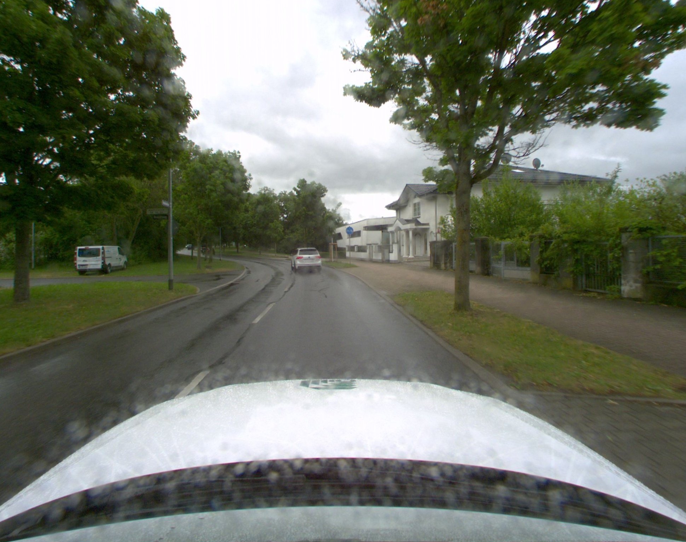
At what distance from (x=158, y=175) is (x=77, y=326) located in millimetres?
5254

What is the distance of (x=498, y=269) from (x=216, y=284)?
12.4 meters

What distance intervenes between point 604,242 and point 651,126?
16.6ft

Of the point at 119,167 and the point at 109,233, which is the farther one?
the point at 109,233

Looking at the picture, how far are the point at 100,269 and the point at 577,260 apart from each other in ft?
87.8

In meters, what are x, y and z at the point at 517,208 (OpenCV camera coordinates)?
(8.68, -3.16, 17.63)

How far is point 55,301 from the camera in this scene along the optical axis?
363 inches

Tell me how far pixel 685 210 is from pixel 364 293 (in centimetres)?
813

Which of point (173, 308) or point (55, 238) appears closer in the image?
point (173, 308)

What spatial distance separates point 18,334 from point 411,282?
1142 cm

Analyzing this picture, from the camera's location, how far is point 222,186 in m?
22.5

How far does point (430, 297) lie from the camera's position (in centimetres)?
953

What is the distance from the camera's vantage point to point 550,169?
31546 millimetres

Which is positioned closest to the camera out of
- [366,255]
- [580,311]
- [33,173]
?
[580,311]

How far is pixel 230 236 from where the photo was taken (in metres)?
66.7

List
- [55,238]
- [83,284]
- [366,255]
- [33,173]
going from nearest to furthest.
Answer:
[33,173] < [83,284] < [55,238] < [366,255]

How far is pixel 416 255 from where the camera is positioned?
35.0m

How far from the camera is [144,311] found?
28.5 feet

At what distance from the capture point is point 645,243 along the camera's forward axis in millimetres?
8267

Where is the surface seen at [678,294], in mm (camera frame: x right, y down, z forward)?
(6878, 461, 7577)

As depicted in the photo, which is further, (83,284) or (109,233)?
(109,233)

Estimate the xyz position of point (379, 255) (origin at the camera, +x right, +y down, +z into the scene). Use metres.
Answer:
(3.19, -1.48, 31.82)

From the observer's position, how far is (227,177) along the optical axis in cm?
2399
